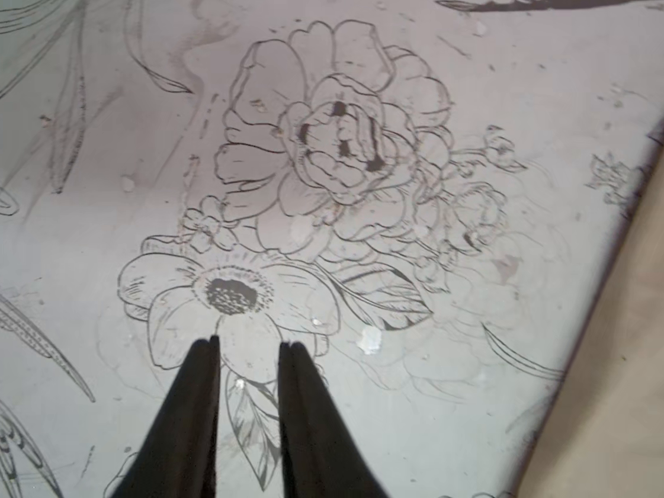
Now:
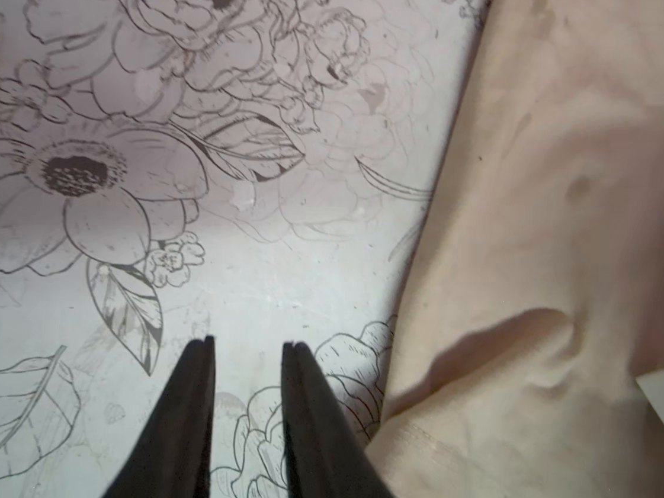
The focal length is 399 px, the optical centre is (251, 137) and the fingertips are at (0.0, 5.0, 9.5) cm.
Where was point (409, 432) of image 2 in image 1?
out of view
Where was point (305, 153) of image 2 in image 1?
[434, 310]
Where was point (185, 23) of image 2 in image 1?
[340, 180]
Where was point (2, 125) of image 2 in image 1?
[182, 245]
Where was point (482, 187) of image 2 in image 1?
[624, 387]
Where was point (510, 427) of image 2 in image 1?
out of view
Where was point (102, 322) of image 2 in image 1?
[231, 430]
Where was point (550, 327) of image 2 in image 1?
out of view
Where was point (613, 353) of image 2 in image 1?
out of view
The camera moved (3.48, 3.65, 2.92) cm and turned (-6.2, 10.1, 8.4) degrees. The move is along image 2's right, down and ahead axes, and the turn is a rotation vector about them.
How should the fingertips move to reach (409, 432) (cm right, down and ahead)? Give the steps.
In image 1: out of view, so can't triangulate
Depth by eye ≈ 17.1 cm
Right of the camera ≈ 6.8 cm
Down from the camera ≈ 11.9 cm
From the fingertips = (right, down, depth) − fingertips = (6.8, 11.9, 17.1) − (0.0, 5.0, 9.5) = (6.8, 6.9, 7.6) cm
Would the fingertips close on that exact spot? no
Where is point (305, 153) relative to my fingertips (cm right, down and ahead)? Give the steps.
In image 1: (434, 310)
Lens distortion: small, but non-square pixels can throw off triangulation
Depth by eye ≈ 17.1 cm
Right of the camera = (x − centre x) × depth / focal length = (305 − 251) × 17.1 / 399 = 2.3 cm
Down from the camera = (y − centre y) × depth / focal length = (153 − 137) × 17.1 / 399 = 0.7 cm
From the fingertips = (right, down, depth) − fingertips = (2.3, 0.7, 17.1) − (0.0, 5.0, 9.5) = (2.3, -4.3, 7.6) cm
Would the fingertips close on that exact spot? no
